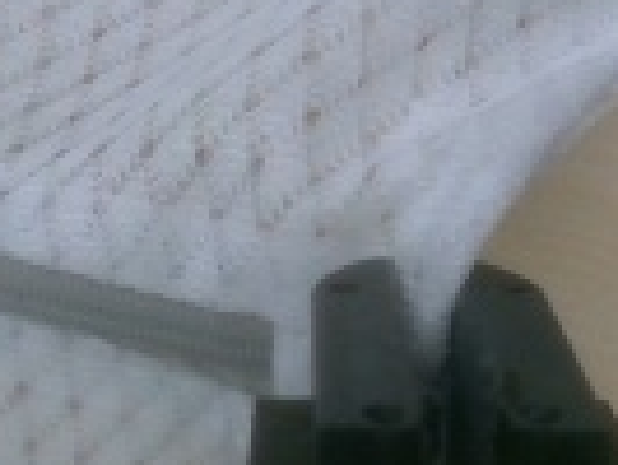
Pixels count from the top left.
(1) Let me know the depth of point x=601, y=174.
Solution: 181 mm
(2) Tell me the distance between the camera and point x=257, y=155.
Solution: 125 mm
(3) Find the depth of point x=332, y=25.
Solution: 134 mm
(4) Is point x=378, y=183 more than 300 mm from where the picture was taken?
Solution: no
